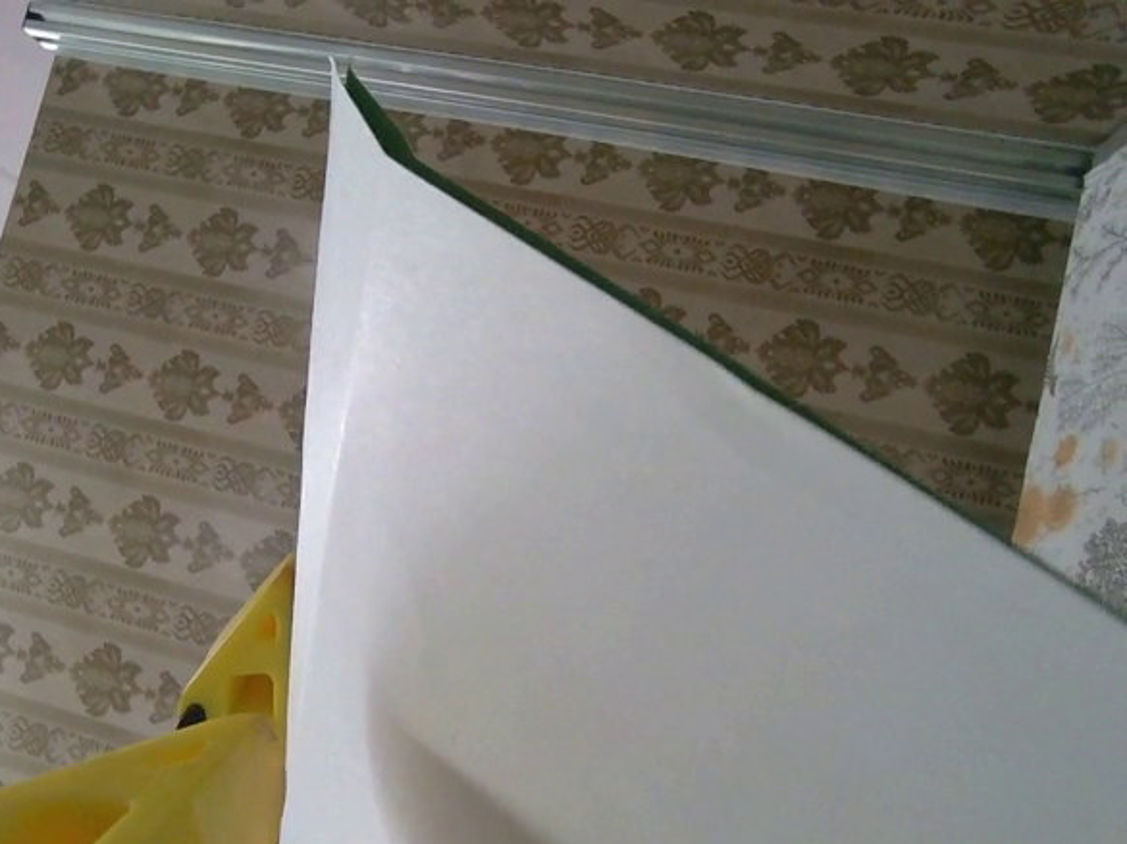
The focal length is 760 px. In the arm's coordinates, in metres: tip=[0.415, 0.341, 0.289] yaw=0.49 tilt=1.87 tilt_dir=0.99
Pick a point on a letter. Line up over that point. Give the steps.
Letter: pixel (665, 579)
Spot straight below the gripper: (612, 778)
Offset right in the image ≈ 0.018 m
Offset up in the image ≈ -0.019 m (measured parallel to the ground, though from here the point appears above the landing spot)
Image right, in the arm's axes = (cos(yaw), sin(yaw)) = (cos(0.49), sin(0.49)) = (0.882, 0.471)
Image up, in the arm's axes = (-sin(yaw), cos(yaw)) = (-0.471, 0.882)
Move = offset right × image right + offset up × image up = 0.018 × (0.882, 0.471) + (-0.019) × (-0.471, 0.882) = (0.025, -0.008) m
Target = tip + move = (0.415, 0.341) + (0.025, -0.008) = (0.440, 0.333) m
Distance to move = √(0.025² + (-0.008)²) = 0.026 m
Lined up before the move (within 0.02 m)? 0.026 ≥ 0.02, so no
